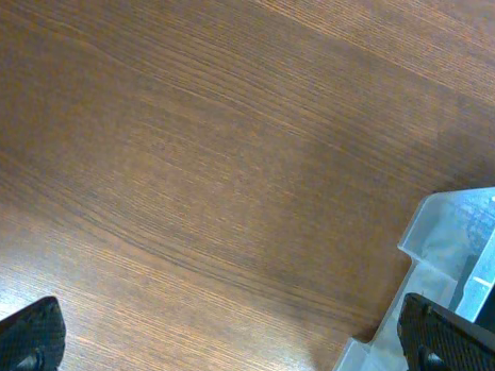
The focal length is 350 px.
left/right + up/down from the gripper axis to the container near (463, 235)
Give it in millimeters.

Right 189 millimeters / down 84 millimeters.

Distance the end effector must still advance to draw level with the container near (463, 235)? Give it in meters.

Approximately 0.167 meters.

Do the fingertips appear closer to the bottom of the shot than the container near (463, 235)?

Yes.

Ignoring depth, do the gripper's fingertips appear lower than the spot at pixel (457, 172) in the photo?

Yes.

